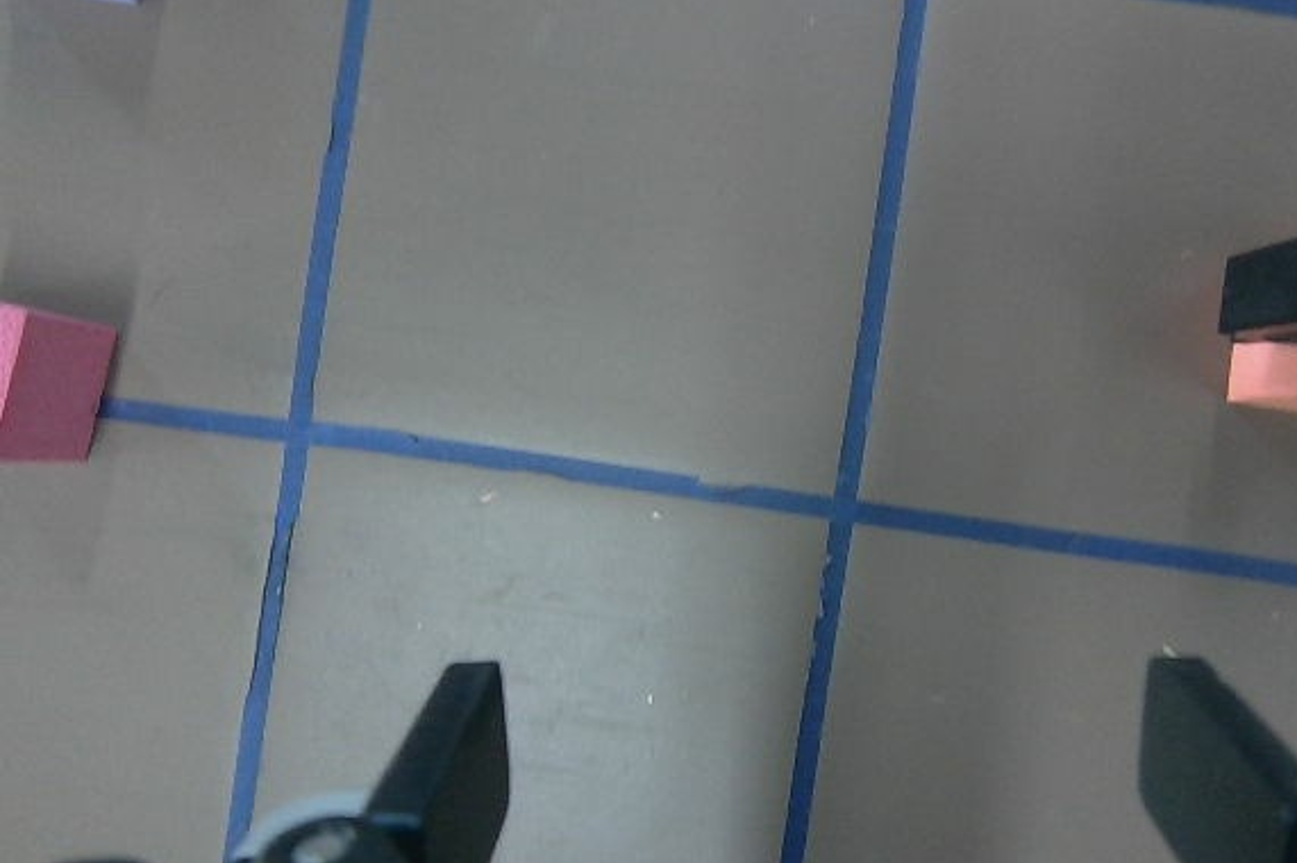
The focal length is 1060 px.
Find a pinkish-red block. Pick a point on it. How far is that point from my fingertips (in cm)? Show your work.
Where the fingertips would meet: pixel (821, 686), depth ≈ 15.9 cm
Pinkish-red block: pixel (53, 357), depth ≈ 42.8 cm
Ahead = object depth - fingertip depth = 42.8 - 15.9 = 26.9 cm
Right of the fingertips ≈ -29.1 cm
Down from the fingertips ≈ -6.7 cm
Total distance = sqrt(ahead^2 + right^2 + down^2) = sqrt(26.9^2 + (-29.1)^2 + (-6.7)^2) = 40.2 cm
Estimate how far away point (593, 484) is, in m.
0.459
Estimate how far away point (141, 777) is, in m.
0.463
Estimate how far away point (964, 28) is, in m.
0.456
